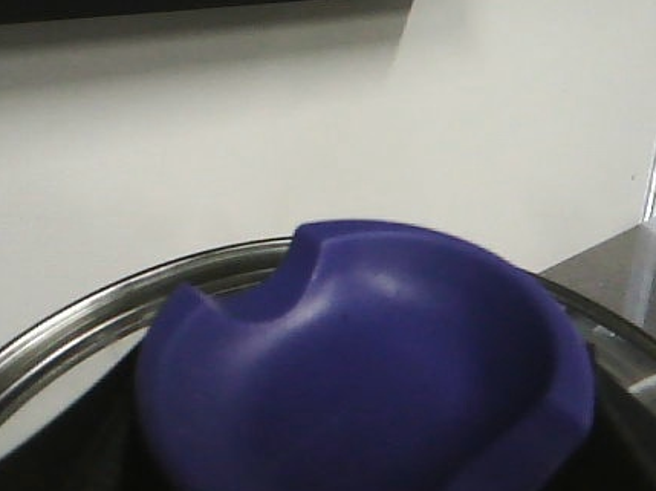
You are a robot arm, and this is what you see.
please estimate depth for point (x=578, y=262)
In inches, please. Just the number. 29.9
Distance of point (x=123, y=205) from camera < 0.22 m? Nope.
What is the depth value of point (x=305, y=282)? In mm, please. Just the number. 114
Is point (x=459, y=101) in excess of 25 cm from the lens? Yep.
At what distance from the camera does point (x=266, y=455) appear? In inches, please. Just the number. 3.8
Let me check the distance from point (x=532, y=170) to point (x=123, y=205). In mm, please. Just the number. 388
